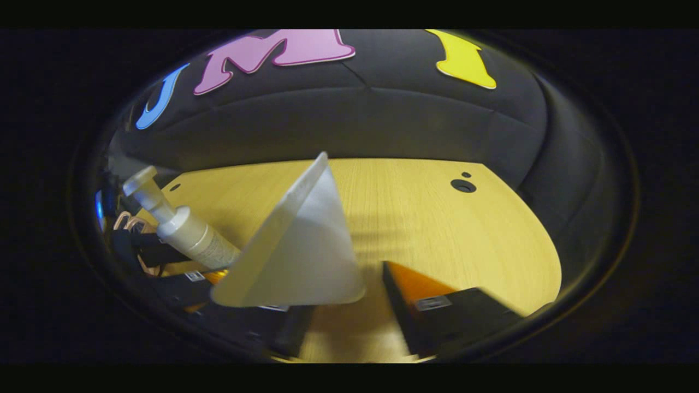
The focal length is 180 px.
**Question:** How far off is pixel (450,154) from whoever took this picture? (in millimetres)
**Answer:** The depth is 422 millimetres.

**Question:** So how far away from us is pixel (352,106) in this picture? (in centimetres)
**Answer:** It's about 32.6 centimetres away.

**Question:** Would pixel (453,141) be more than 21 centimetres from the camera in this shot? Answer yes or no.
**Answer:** yes

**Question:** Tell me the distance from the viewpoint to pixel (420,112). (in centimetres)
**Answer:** Its depth is about 33.1 centimetres.

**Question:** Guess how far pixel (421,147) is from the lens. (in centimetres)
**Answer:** Maybe 41.2 centimetres.

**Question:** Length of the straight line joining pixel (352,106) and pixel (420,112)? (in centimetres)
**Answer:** approx 15.9 centimetres

